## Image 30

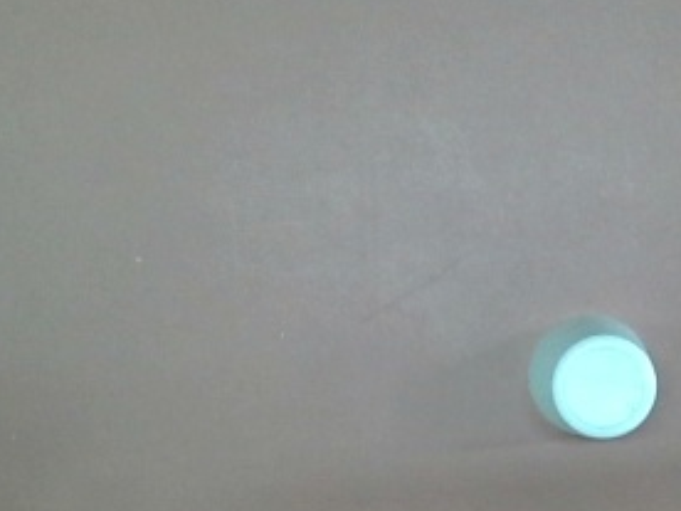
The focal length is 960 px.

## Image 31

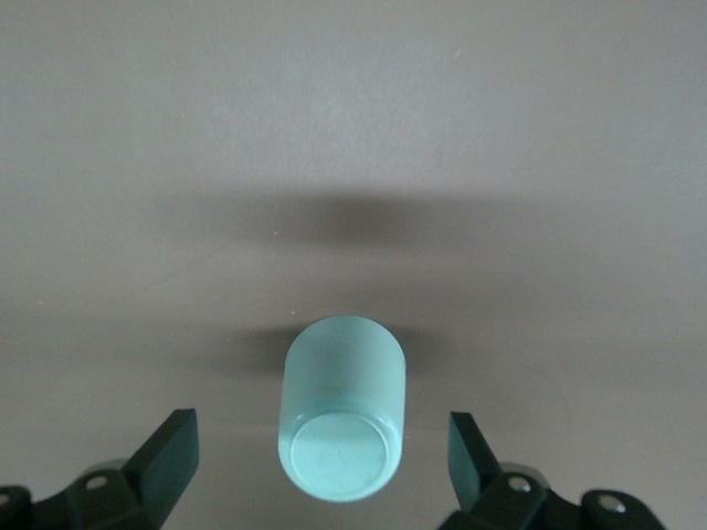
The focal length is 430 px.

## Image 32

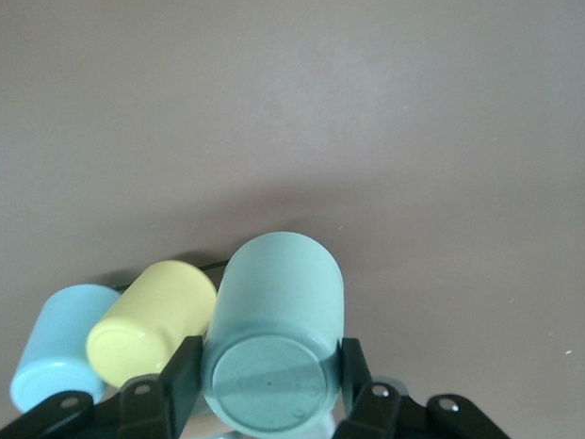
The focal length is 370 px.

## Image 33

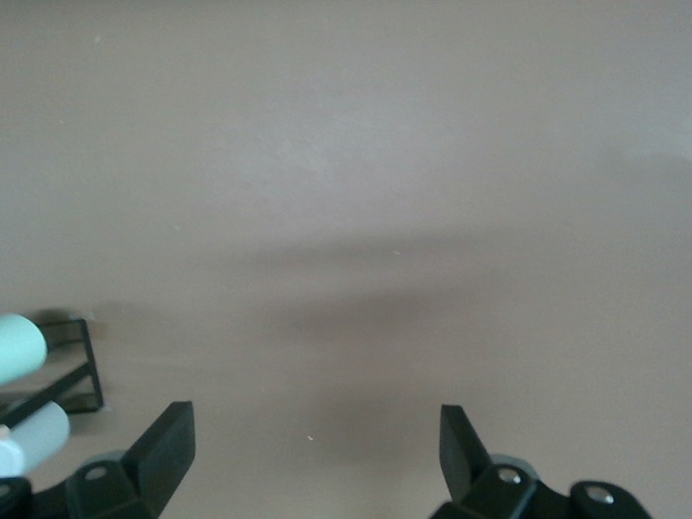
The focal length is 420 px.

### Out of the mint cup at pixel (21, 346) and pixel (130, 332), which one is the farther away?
Pixel (130, 332).

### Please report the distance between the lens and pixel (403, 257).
56 cm.

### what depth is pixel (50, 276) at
55 cm.

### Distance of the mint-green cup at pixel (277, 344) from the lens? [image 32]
13 cm.

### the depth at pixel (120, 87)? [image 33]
52 cm.

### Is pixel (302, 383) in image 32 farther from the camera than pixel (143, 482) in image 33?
Yep.

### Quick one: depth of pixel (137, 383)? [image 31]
27 cm.

